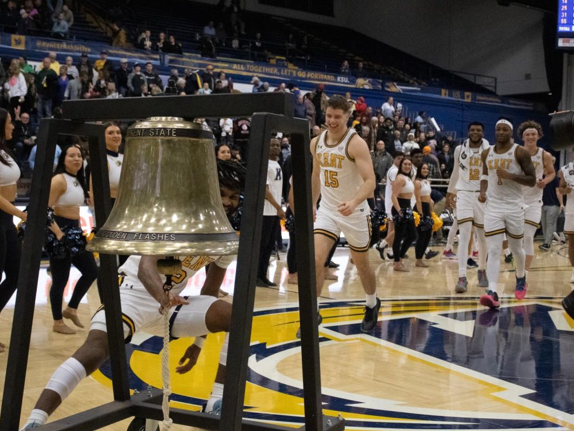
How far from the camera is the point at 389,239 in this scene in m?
13.2

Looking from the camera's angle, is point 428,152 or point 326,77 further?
point 326,77

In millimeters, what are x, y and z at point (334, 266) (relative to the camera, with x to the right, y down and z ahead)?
(737, 796, 11491)

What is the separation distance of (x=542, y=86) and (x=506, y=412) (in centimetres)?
2874

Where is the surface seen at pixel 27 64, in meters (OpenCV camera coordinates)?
(-5.82, -3.37, 16.19)

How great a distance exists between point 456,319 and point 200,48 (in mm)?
18568

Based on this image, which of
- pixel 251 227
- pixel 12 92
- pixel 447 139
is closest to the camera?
pixel 251 227

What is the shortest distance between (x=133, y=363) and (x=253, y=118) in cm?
325

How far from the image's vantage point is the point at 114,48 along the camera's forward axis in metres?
19.5

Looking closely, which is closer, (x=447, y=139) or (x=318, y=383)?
(x=318, y=383)

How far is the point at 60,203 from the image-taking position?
6.42 meters

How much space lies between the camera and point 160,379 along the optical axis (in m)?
4.95

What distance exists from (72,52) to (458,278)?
1271 cm

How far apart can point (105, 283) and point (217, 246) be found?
1.19 meters

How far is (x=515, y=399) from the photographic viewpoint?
15.7ft

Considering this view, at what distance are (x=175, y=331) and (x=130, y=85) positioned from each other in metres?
14.6

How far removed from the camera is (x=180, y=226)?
2.59 metres

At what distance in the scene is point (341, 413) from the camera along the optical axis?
4.31 meters

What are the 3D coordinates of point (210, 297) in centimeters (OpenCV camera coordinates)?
(-38, 41, 365)

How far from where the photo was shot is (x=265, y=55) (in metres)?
24.6

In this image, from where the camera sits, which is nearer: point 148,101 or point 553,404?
point 148,101

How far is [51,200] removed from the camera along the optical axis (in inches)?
253

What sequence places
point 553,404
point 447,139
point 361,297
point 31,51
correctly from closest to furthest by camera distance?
point 553,404
point 361,297
point 31,51
point 447,139
